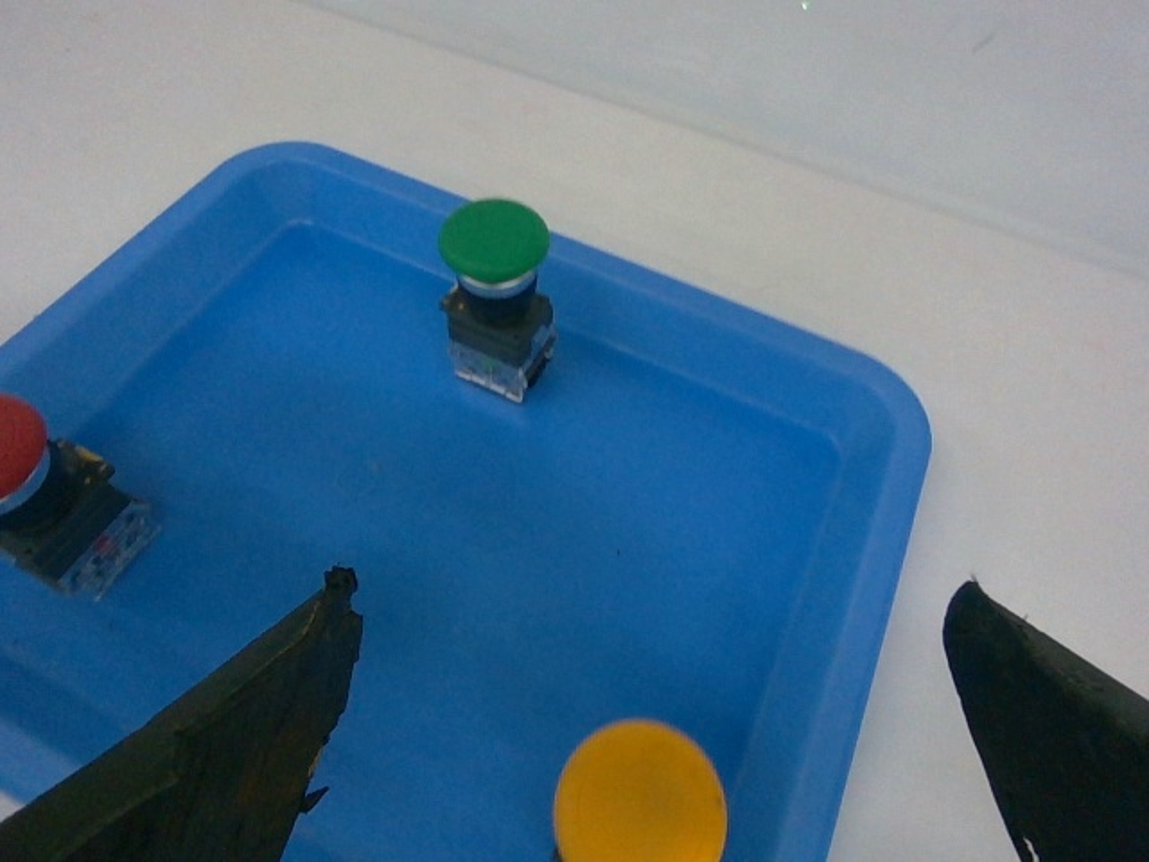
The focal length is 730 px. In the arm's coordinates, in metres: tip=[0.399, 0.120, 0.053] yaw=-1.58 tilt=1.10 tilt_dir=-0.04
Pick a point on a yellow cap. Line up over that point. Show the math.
Yellow cap: pixel (641, 798)
Spot straight below the gripper: (611, 733)
Error right in the picture ≈ 0.006 m
Error up in the picture ≈ -0.013 m
Picture right, in the arm's axes = (cos(yaw), sin(yaw)) = (cos(-1.58), sin(-1.58)) = (-0.009, -1.000)
Picture up, in the arm's axes = (-sin(yaw), cos(yaw)) = (1.000, -0.009)
Move = error right × picture right + error up × picture up = 0.006 × (-0.009, -1.000) + (-0.013) × (1.000, -0.009) = (-0.013, -0.006) m
Goal = tip + move = (0.399, 0.120) + (-0.013, -0.006) = (0.386, 0.114) m
Distance to move = √((-0.013)² + (-0.006)²) = 0.014 m
Lined up to begin with (within 0.02 m)? 0.014 < 0.02, so yes
